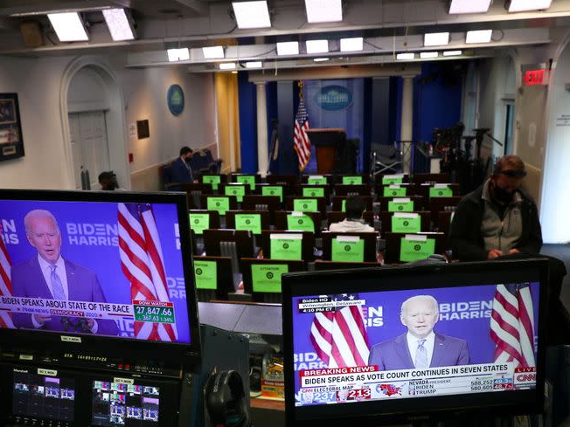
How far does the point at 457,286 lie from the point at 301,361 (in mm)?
435

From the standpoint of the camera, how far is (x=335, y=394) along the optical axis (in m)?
1.30

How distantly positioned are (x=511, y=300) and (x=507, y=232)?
2.51m

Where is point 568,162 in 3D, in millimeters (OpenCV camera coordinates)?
(4443, -794, 8033)

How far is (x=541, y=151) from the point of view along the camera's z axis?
8.35 m

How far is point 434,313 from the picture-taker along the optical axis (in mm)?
1278

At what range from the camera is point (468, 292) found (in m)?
1.28

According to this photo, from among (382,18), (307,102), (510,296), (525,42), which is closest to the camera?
(510,296)

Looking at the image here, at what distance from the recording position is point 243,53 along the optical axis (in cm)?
870

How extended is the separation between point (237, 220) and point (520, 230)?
10.1 ft

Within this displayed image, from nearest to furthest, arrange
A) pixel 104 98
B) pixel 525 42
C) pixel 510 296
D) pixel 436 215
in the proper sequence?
pixel 510 296 < pixel 436 215 < pixel 525 42 < pixel 104 98

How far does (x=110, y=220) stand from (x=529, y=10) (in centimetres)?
503

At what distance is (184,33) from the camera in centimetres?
590

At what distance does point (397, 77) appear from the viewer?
15.6 m

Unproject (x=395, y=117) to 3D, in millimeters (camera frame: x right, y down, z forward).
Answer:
(3443, -2999, 15843)

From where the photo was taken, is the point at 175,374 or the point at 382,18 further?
the point at 382,18

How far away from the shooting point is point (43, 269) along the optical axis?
1369mm

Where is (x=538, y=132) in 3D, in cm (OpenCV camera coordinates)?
(428, -138, 867)

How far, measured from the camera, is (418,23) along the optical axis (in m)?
5.21

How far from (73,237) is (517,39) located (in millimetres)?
8451

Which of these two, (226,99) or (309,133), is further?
(226,99)

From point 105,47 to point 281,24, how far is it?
2170mm

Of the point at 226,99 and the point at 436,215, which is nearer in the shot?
the point at 436,215
